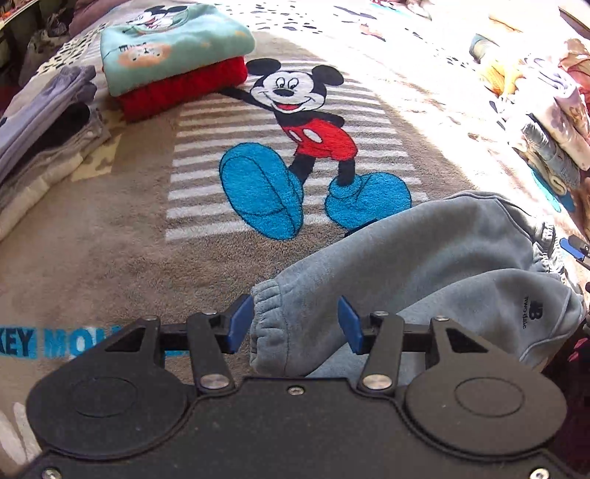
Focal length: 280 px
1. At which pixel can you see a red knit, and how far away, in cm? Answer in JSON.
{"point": [184, 89], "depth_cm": 31}
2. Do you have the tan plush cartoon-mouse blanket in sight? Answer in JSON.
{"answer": true}
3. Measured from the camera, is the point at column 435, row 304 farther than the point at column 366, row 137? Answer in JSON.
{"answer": false}
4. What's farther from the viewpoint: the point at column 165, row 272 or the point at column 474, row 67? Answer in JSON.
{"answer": "point at column 474, row 67"}
